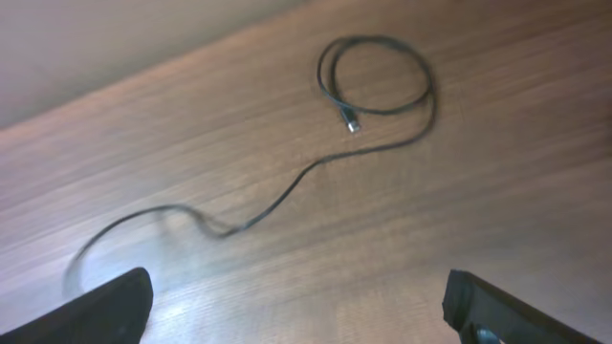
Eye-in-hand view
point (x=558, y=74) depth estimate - 265 millimetres.
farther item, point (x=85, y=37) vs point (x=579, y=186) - Point (x=85, y=37).
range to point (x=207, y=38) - 332 millimetres.
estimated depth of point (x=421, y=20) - 300 millimetres.
